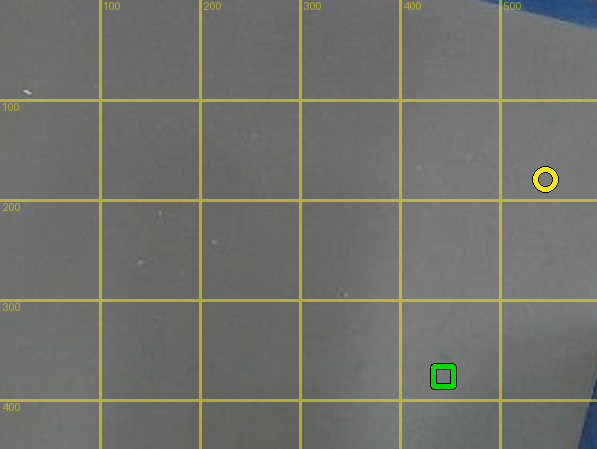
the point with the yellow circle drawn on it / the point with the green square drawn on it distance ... 8.4 centimetres
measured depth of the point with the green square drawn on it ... 32.9 centimetres
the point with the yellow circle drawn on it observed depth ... 31.8 centimetres
